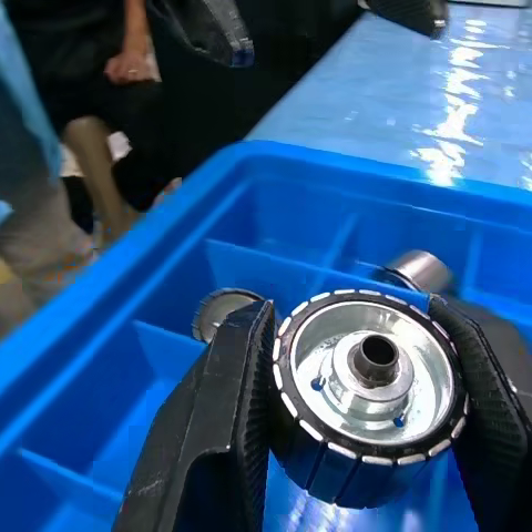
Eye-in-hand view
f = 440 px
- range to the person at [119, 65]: 91 cm
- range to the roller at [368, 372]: 7 cm
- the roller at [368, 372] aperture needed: 3 cm
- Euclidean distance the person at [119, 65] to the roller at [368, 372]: 101 cm
